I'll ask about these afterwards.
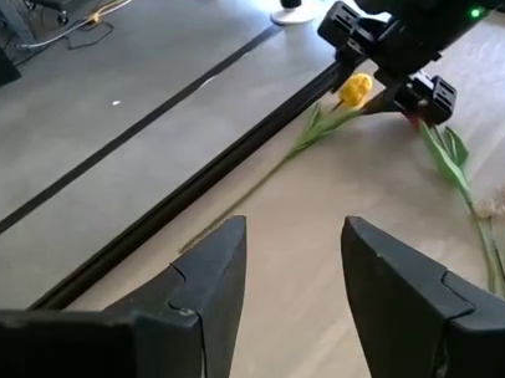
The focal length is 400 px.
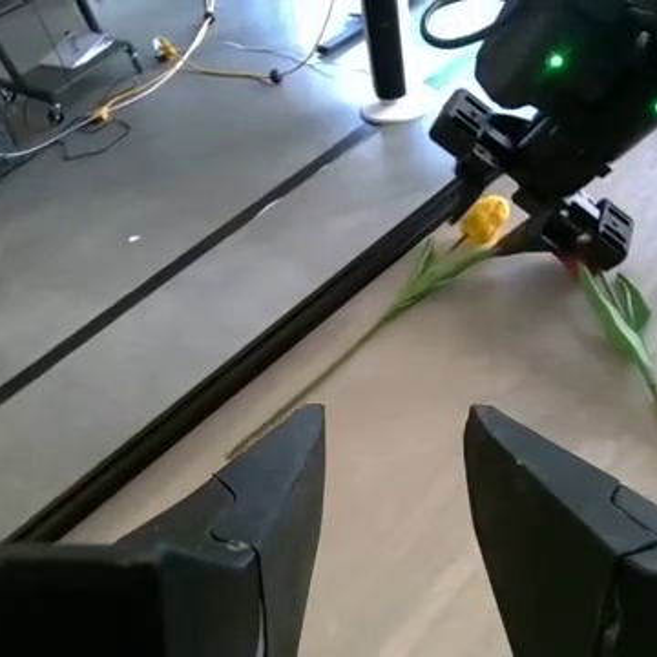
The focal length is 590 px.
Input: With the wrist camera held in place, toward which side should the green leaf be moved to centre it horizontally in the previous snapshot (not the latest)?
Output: Left.
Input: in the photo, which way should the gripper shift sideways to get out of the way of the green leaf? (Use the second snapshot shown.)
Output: Left.
